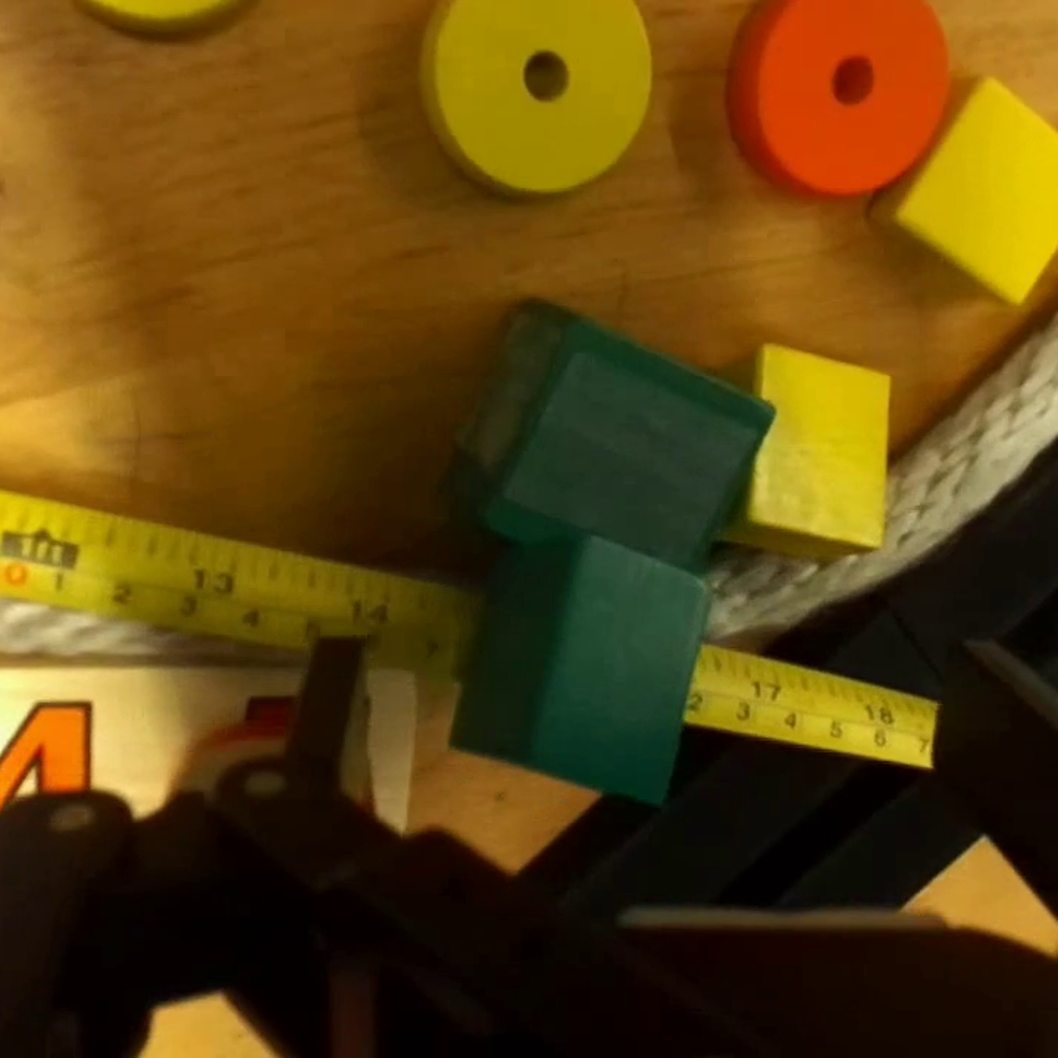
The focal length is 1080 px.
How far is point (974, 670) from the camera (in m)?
0.152
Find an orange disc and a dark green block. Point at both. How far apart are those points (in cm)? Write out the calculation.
Orange disc: pixel (838, 63), depth ≈ 17.6 cm
Dark green block: pixel (576, 681), depth ≈ 15.8 cm
Gap in the image plane ≈ 10.8 cm
Depth gap = 17.6 - 15.8 = 1.8 cm
Distance = sqrt(gap in the image plane^2 + depth gap^2) = sqrt(10.8^2 + 1.8^2) = 10.9 cm
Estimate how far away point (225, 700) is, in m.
0.186
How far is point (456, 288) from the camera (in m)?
0.184
